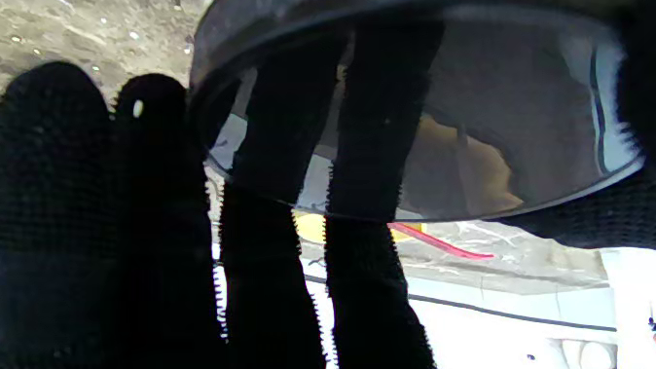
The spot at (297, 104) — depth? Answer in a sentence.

The spot at (297, 104) sits 9.3 cm from the camera.

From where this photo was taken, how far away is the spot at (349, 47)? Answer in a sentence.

The z-distance from the camera to the spot at (349, 47) is 7.9 cm.

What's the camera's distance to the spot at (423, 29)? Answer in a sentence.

The distance between the lens and the spot at (423, 29) is 7.4 cm.

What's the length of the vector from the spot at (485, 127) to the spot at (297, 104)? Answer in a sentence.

The distance from the spot at (485, 127) to the spot at (297, 104) is 3.4 cm.

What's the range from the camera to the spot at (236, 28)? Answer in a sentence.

Looking through the camera, the spot at (236, 28) is about 8.4 cm away.

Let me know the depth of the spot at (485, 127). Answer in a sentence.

The camera sees the spot at (485, 127) at a depth of 9.7 cm.

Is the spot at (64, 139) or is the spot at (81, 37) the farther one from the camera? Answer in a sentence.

Of the two, the spot at (64, 139) and the spot at (81, 37), the farther is the spot at (81, 37).

